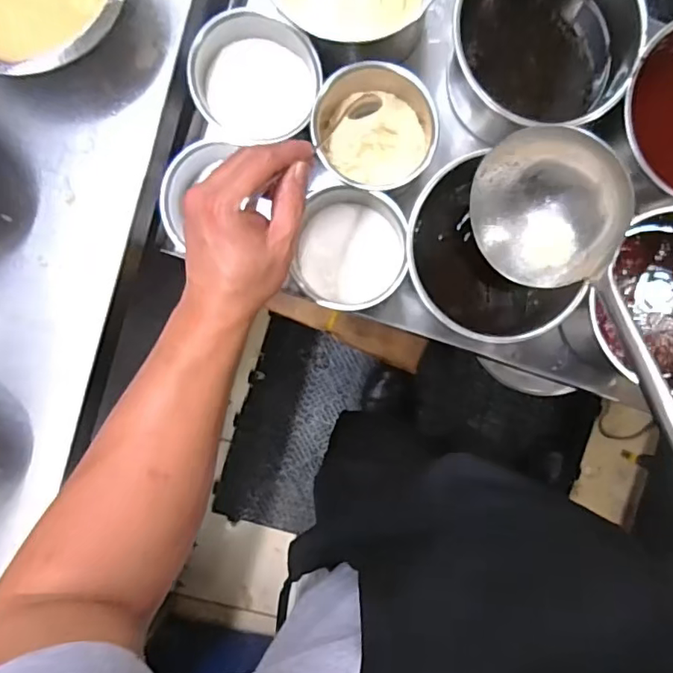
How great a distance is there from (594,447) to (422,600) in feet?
4.14

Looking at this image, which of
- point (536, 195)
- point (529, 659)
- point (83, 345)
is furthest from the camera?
point (83, 345)

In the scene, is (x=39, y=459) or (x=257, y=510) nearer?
(x=39, y=459)

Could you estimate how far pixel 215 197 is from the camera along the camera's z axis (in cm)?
35.6

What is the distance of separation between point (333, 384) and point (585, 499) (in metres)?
0.76

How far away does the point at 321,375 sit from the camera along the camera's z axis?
135.7cm

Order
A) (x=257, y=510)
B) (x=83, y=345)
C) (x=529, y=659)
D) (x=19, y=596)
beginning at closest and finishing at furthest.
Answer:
(x=529, y=659) → (x=19, y=596) → (x=83, y=345) → (x=257, y=510)

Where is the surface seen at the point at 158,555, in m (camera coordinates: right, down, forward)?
(-0.111, 0.143, 0.367)

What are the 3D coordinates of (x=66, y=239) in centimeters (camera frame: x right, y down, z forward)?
(-23.8, -8.7, 53.2)

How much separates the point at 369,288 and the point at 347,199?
0.303 feet

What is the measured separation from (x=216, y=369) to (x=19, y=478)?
0.29 meters

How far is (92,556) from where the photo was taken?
13.56 inches

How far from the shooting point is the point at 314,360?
134.8 centimetres

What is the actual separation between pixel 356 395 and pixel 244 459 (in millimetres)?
324

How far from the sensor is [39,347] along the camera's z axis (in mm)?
542

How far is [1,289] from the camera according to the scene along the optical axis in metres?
0.54

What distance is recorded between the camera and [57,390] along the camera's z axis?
0.54 metres

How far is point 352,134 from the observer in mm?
548

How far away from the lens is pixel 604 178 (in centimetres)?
41.9

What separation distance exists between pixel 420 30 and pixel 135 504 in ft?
1.79

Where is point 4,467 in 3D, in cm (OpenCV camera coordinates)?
(-30.0, 12.3, 54.5)

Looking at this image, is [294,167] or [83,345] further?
[83,345]

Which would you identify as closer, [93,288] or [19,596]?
[19,596]
